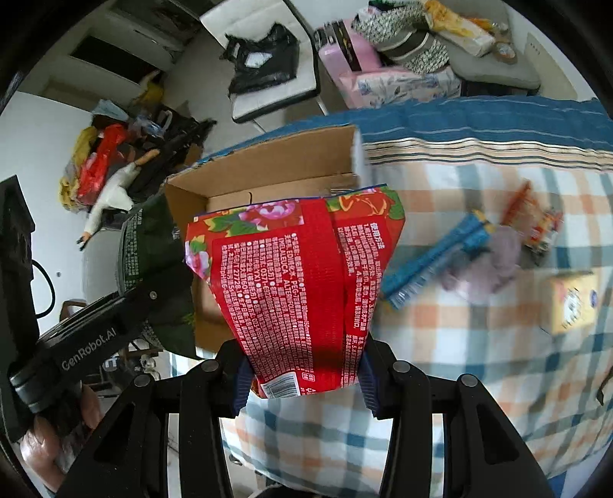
### So how much further back is the blue packet at pixel (432, 256) than the red floral pack at pixel (299, 284), then?
a: 0.104 metres
b: 0.179 metres
b

### If I'm looking through this camera, how far away is the checked cloth at pixel (459, 344)?
a: 0.109 metres
b: 0.159 metres
c: 0.232 metres
c

### For this image, determine the depth of the surface at (345, 153).
a: 0.265 metres
b: 0.135 metres
a

### the camera and the cardboard box at pixel (267, 161) more than 0.1 metres apart?
a: No
b: Yes
b

### How far away from the viewer does the surface at (281, 457) sit?
a: 0.304 metres
b: 0.145 metres
a

### distance from camera to the surface at (277, 400)?
a: 1.327 metres
b: 0.324 metres
c: 0.160 metres
d: 0.656 metres
b

### What's the camera depth reading for the surface at (335, 441)?
a: 0.489 metres
b: 0.847 metres
c: 1.468 metres
d: 0.283 metres
d

